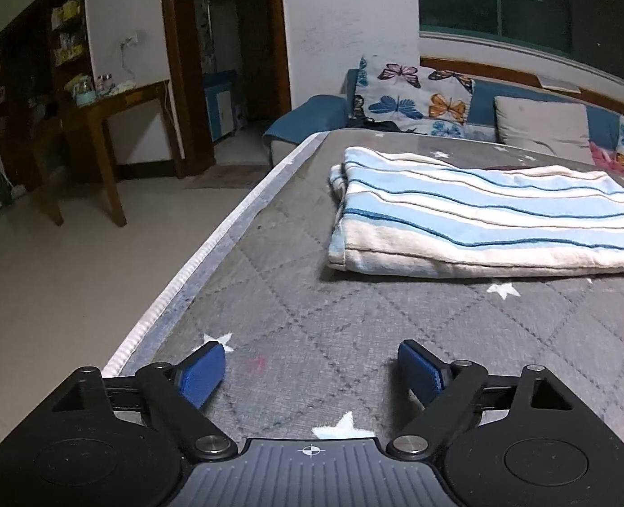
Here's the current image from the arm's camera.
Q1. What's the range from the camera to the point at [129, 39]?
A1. 182 centimeters

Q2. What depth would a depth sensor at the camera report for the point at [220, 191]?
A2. 207 centimeters

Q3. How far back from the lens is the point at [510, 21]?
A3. 177 centimeters

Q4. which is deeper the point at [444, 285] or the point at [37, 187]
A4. the point at [37, 187]

